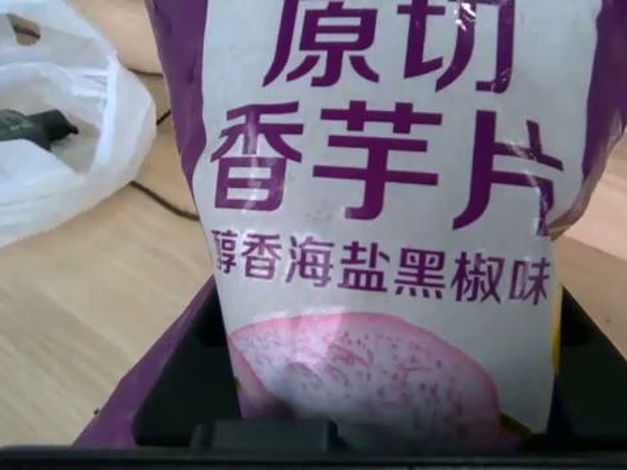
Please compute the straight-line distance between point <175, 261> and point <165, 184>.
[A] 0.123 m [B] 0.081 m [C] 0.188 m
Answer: [A] 0.123 m
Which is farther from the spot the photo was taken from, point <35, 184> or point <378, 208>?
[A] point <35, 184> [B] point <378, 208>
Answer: [A] point <35, 184>
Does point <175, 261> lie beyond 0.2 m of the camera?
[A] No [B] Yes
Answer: [B] Yes
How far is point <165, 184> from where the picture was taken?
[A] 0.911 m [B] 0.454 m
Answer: [B] 0.454 m
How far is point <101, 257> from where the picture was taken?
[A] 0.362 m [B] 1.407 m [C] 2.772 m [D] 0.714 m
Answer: [A] 0.362 m
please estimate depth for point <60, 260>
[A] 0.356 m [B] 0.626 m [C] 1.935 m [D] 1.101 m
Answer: [A] 0.356 m
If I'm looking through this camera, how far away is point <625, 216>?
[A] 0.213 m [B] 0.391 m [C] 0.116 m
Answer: [B] 0.391 m
